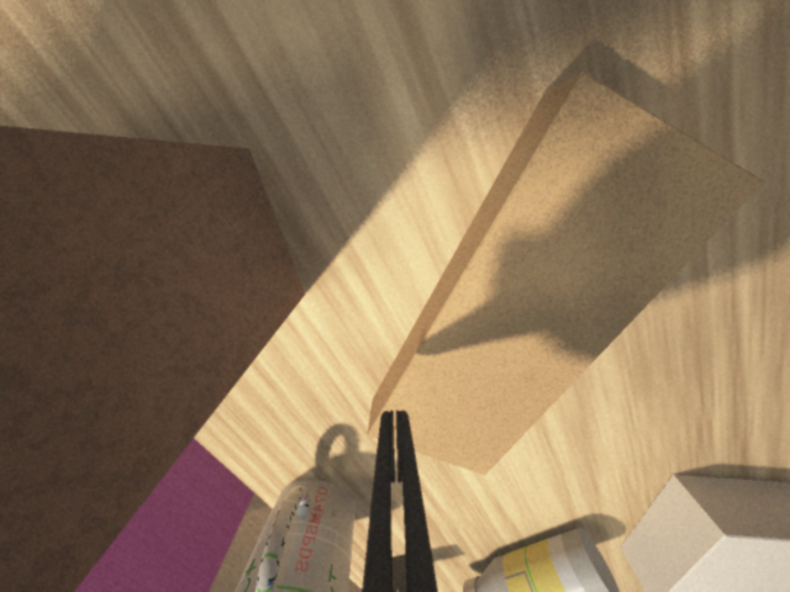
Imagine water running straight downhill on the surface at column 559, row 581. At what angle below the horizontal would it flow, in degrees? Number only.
62
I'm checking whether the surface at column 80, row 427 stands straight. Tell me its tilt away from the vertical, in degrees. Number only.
0
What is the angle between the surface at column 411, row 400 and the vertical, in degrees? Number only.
90
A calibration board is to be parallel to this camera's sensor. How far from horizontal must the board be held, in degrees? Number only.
25
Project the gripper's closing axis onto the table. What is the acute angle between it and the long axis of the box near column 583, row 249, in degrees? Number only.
65
